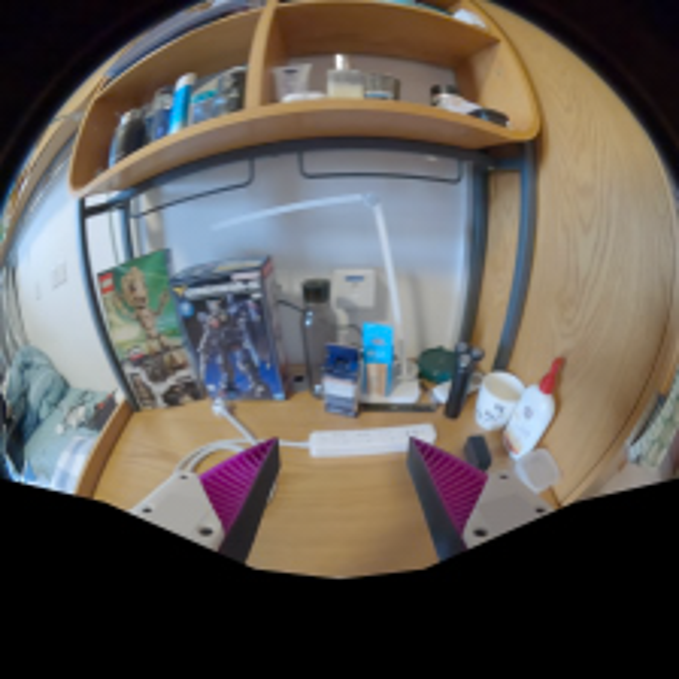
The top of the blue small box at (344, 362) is 13.3 cm above the table.
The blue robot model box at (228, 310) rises 30.3 cm from the table.
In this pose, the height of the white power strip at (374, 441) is 2.8 cm.
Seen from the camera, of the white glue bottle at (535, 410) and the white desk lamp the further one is the white desk lamp.
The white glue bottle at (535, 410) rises 16.3 cm from the table.
